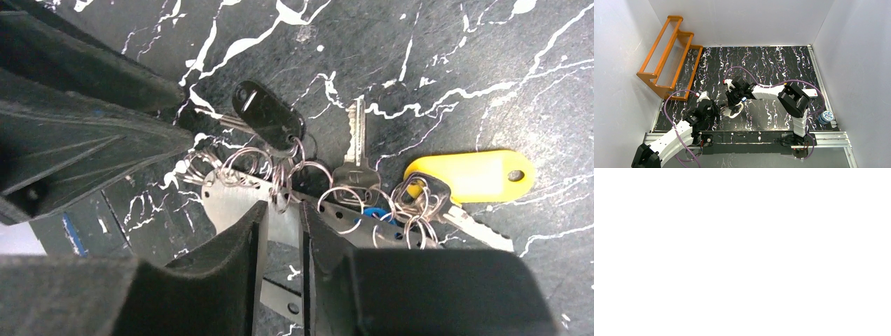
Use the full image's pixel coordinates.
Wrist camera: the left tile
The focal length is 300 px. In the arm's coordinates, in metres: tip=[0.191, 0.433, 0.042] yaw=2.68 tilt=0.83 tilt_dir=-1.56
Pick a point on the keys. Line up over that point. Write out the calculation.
Keys: pixel (356, 161)
Spot straight below the gripper: (296, 199)
Error right in the picture ≈ 0.031 m
Error up in the picture ≈ 0.021 m
Picture right, in the arm's axes = (cos(yaw), sin(yaw)) = (cos(2.68), sin(2.68)) = (-0.895, 0.445)
Picture up, in the arm's axes = (-sin(yaw), cos(yaw)) = (-0.445, -0.895)
Move = error right × picture right + error up × picture up = 0.031 × (-0.895, 0.445) + 0.021 × (-0.445, -0.895) = (-0.037, -0.005) m
Goal = tip + move = (0.191, 0.433) + (-0.037, -0.005) = (0.154, 0.428) m
Length of the move = √((-0.037)² + (-0.005)²) = 0.037 m
Already lined up (within 0.02 m)? 0.037 ≥ 0.02, so no
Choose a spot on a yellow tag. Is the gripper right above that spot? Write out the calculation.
Yellow tag: pixel (476, 175)
Spot straight below the gripper: (296, 199)
Error right in the picture ≈ 0.084 m
Error up in the picture ≈ 0.018 m
Picture right, in the arm's axes = (cos(yaw), sin(yaw)) = (cos(2.68), sin(2.68)) = (-0.895, 0.445)
Picture up, in the arm's axes = (-sin(yaw), cos(yaw)) = (-0.445, -0.895)
Move = error right × picture right + error up × picture up = 0.084 × (-0.895, 0.445) + 0.018 × (-0.445, -0.895) = (-0.083, 0.021) m
Goal = tip + move = (0.191, 0.433) + (-0.083, 0.021) = (0.108, 0.454) m
Length of the move = √((-0.083)² + 0.021²) = 0.086 m
Lined up (within 0.02 m)? 0.086 ≥ 0.02, so no
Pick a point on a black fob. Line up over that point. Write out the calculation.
Black fob: pixel (269, 115)
Spot straight below the gripper: (296, 199)
Error right in the picture ≈ -0.015 m
Error up in the picture ≈ 0.044 m
Picture right, in the arm's axes = (cos(yaw), sin(yaw)) = (cos(2.68), sin(2.68)) = (-0.895, 0.445)
Picture up, in the arm's axes = (-sin(yaw), cos(yaw)) = (-0.445, -0.895)
Move = error right × picture right + error up × picture up = -0.015 × (-0.895, 0.445) + 0.044 × (-0.445, -0.895) = (-0.006, -0.046) m
Goal = tip + move = (0.191, 0.433) + (-0.006, -0.046) = (0.185, 0.387) m
Length of the move = √((-0.006)² + (-0.046)²) = 0.046 m
Already lined up (within 0.02 m)? 0.046 ≥ 0.02, so no
